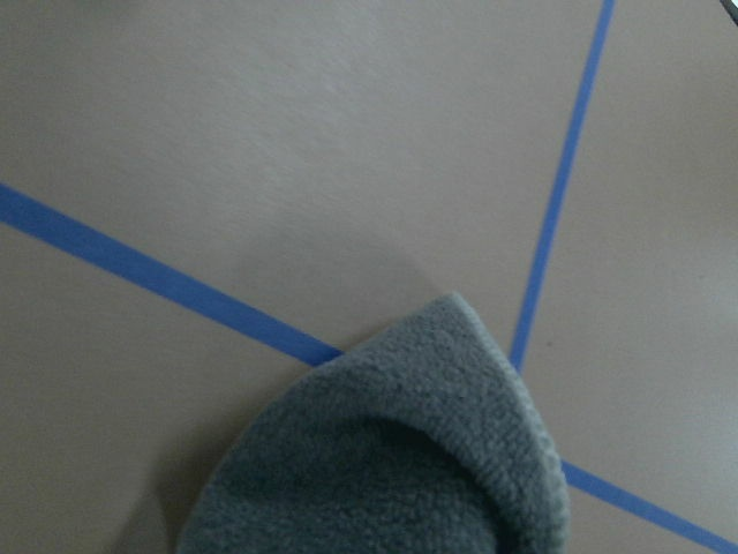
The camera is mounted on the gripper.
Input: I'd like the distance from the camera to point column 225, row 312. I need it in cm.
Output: 18.2cm
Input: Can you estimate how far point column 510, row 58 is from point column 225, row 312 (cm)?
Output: 19.9cm
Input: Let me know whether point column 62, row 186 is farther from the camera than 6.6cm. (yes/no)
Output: Yes
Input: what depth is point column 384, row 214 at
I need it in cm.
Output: 22.3cm
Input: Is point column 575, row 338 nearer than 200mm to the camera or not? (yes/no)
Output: No
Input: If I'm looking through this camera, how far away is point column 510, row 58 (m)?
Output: 0.277m
